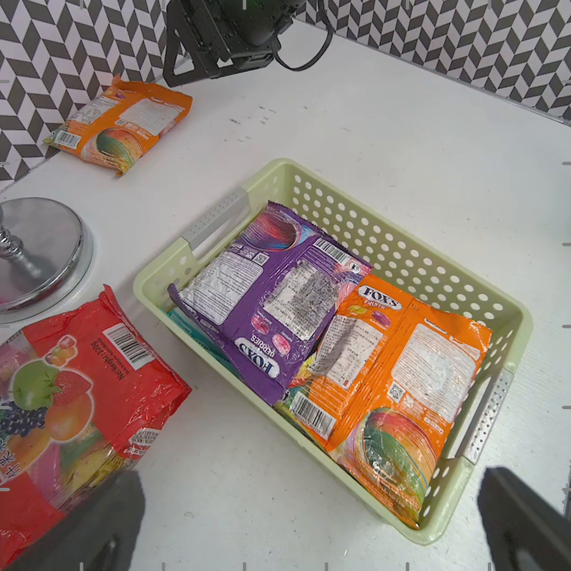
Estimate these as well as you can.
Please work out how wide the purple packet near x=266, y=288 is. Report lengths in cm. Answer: 11.9 cm.
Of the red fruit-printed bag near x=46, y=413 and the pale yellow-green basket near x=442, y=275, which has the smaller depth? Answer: The red fruit-printed bag.
